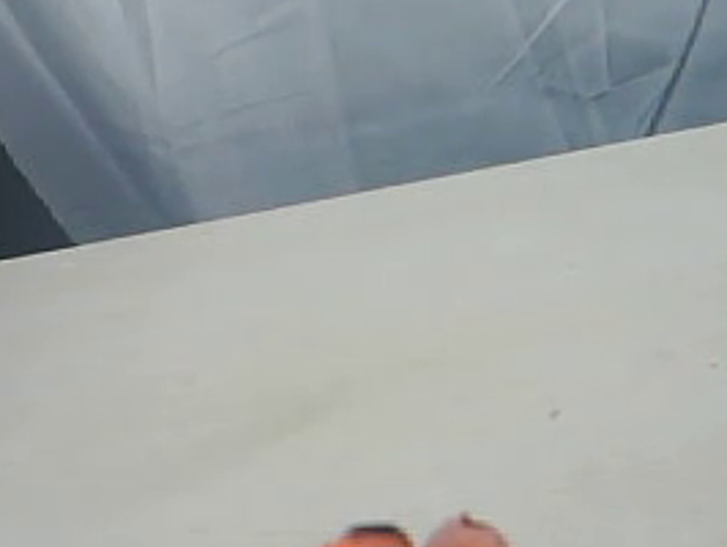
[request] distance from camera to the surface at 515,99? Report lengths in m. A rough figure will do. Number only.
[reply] 0.77
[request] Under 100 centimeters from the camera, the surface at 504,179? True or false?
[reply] true
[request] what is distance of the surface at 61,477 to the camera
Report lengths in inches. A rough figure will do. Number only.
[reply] 20
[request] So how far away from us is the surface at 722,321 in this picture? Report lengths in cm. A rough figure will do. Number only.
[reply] 52
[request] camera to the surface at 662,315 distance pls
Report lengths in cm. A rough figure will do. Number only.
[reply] 53
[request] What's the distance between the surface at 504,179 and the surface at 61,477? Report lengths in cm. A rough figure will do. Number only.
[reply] 28
